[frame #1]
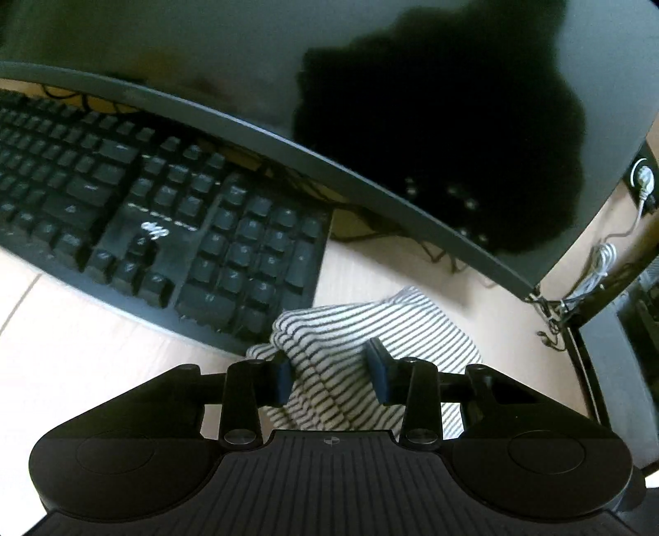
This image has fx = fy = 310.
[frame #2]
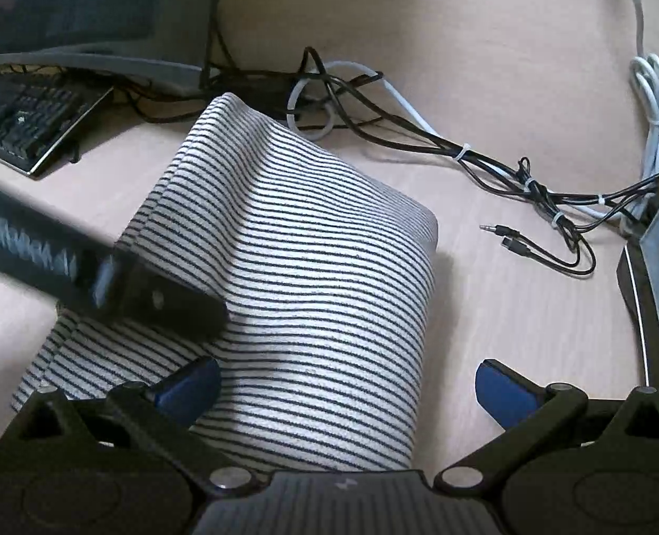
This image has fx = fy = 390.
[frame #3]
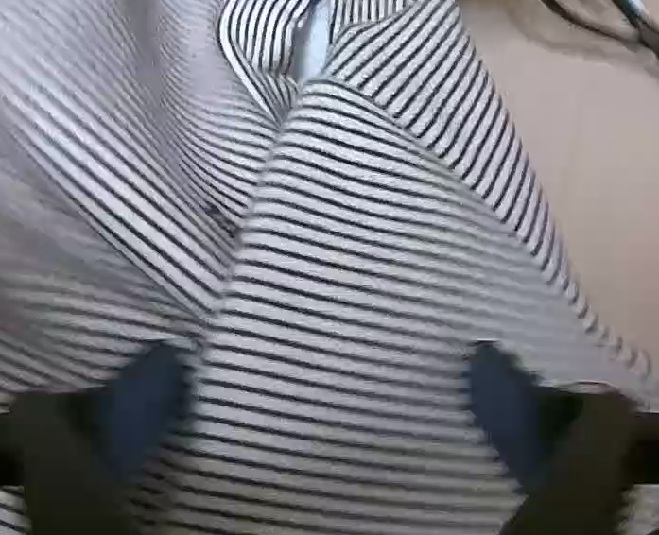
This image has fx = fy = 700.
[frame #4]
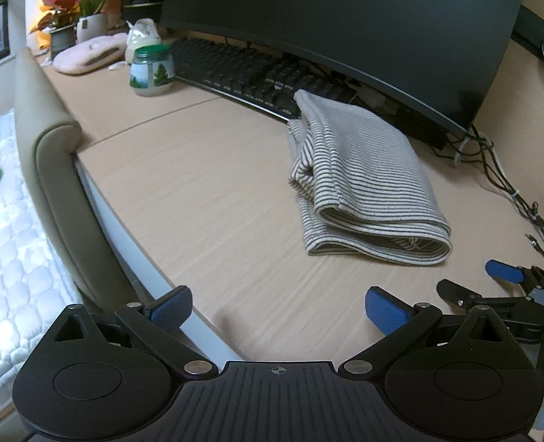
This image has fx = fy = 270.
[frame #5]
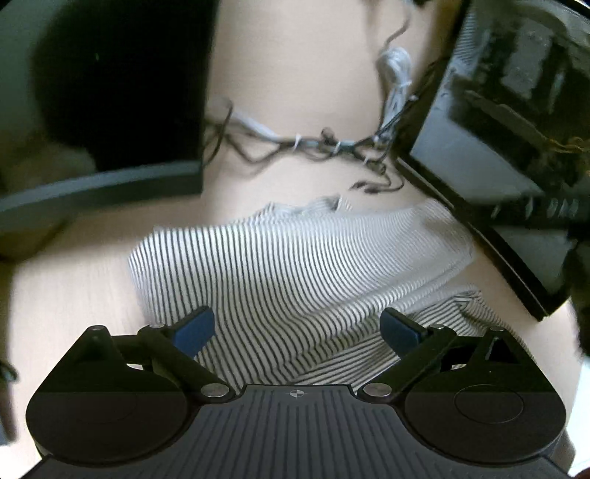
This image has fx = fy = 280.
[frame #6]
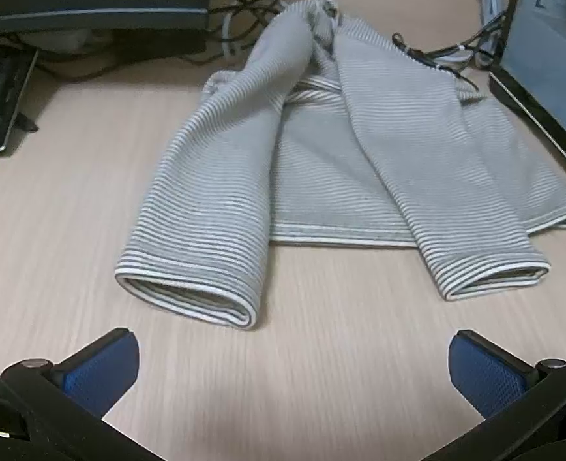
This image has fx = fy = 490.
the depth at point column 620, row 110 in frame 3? 33.6 centimetres
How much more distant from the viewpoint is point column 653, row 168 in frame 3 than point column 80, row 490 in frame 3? 25.2 centimetres
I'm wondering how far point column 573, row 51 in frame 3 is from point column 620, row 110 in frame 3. 4.3 centimetres
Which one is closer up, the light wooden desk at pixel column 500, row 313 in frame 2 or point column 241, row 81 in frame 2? The light wooden desk at pixel column 500, row 313 in frame 2
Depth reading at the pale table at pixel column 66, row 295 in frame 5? 16.2 centimetres
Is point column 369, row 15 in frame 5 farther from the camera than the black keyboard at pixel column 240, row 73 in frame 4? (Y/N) N
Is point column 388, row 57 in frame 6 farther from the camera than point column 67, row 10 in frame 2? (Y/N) Y
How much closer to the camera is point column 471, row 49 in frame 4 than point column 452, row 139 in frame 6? 19.7 centimetres
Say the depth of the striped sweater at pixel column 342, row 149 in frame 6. 41.5 centimetres
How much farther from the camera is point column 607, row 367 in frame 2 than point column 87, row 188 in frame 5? 10.1 centimetres
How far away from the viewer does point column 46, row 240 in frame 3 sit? 15.0 centimetres
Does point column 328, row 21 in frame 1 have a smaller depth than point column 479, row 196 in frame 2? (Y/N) Y
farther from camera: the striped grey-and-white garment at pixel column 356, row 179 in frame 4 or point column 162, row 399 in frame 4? The striped grey-and-white garment at pixel column 356, row 179 in frame 4
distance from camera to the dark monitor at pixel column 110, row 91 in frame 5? 8.9 centimetres
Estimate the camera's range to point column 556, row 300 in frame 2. 25.8 centimetres
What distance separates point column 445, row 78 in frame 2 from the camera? 36.2 centimetres
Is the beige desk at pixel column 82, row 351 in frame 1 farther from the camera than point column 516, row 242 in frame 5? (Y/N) N
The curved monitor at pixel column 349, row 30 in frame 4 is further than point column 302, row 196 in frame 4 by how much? 5.1 centimetres
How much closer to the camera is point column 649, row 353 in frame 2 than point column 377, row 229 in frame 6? 14.2 centimetres
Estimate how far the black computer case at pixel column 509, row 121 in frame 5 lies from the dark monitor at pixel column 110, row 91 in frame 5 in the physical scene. 41.8 centimetres
